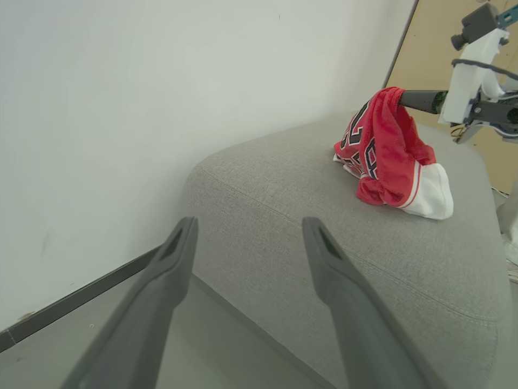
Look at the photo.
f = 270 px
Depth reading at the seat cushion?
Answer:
43.0 cm
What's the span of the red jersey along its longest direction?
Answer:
16.5 cm
